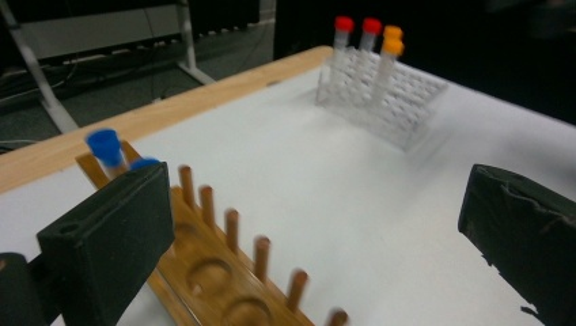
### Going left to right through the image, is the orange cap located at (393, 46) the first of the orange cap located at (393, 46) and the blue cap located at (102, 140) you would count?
No.

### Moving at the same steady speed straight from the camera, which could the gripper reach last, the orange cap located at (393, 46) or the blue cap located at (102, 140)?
The orange cap.

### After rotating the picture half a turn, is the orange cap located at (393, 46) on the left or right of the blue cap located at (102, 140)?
Left.

